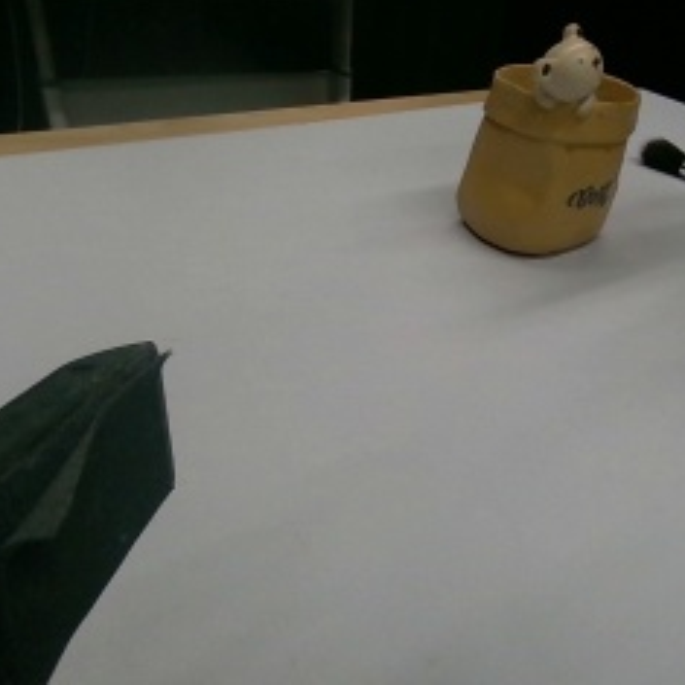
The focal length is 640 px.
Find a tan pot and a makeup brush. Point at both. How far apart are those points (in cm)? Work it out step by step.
Tan pot: pixel (537, 182), depth ≈ 30.0 cm
Makeup brush: pixel (663, 155), depth ≈ 44.2 cm
Difference in the image plane ≈ 12.7 cm
Depth difference = 44.2 - 30.0 = 14.2 cm
Straight-line distance = √(difference in the image plane² + depth difference²) = √(12.7² + 14.2²) = 19.1 cm
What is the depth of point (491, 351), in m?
0.255
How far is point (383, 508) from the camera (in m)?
0.185
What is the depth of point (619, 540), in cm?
18.5
